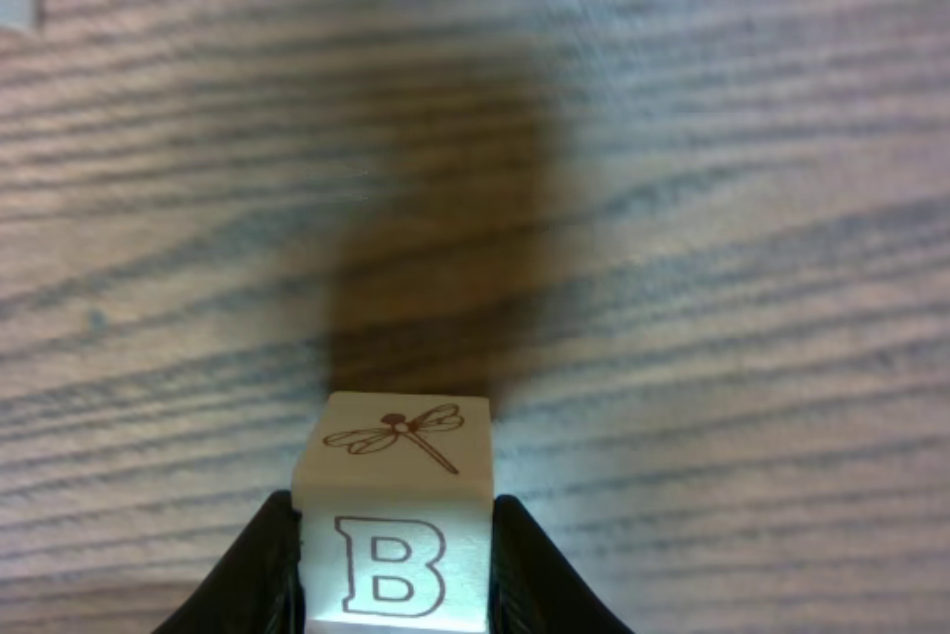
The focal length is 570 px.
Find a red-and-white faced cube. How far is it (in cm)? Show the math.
Location: (393, 476)
Edge pixels: (301, 512), (491, 512)
Span in pixels = 491 - 301 = 190 px
Real span ~ 2.8 cm
Distance = focal length * real span / span in pixels = 570 * 2.8 / 190 = 8.4 cm
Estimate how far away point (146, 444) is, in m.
0.122
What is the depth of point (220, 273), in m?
0.108
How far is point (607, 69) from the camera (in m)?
0.091
